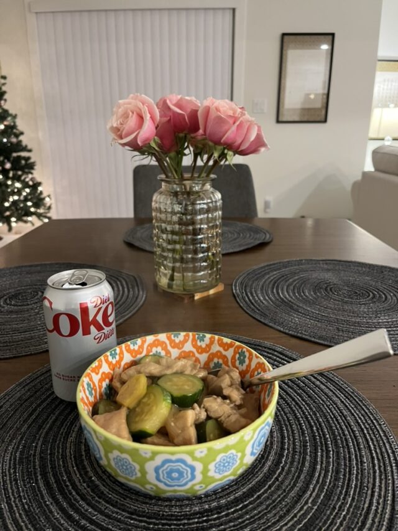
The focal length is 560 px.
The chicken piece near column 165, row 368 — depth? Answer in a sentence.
The estimated depth of the chicken piece near column 165, row 368 from the camera is 53.1 centimeters.

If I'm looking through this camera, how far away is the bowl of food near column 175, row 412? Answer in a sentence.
The bowl of food near column 175, row 412 lies at roughly 47.5 centimeters from the camera.

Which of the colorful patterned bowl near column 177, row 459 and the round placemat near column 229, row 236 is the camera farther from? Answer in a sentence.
For the colorful patterned bowl near column 177, row 459 versus the round placemat near column 229, row 236, the deeper object is the round placemat.

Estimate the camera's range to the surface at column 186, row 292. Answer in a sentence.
By my estimate, the surface at column 186, row 292 is 82.8 centimeters from the camera.

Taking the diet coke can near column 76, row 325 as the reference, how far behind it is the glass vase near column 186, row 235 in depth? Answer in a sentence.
The extra depth of the glass vase near column 186, row 235 over the diet coke can near column 76, row 325 is 26.2 centimeters.

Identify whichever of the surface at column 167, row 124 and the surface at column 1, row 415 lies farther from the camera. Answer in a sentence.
Of the surface at column 167, row 124 and the surface at column 1, row 415, the more remote from the camera is the surface at column 167, row 124.

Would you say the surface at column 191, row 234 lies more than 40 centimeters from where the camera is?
yes

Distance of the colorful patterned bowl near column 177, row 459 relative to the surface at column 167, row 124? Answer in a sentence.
Measured in 3D, the distance from the surface at column 167, row 124 to the colorful patterned bowl near column 177, row 459 is 45.1 centimeters.

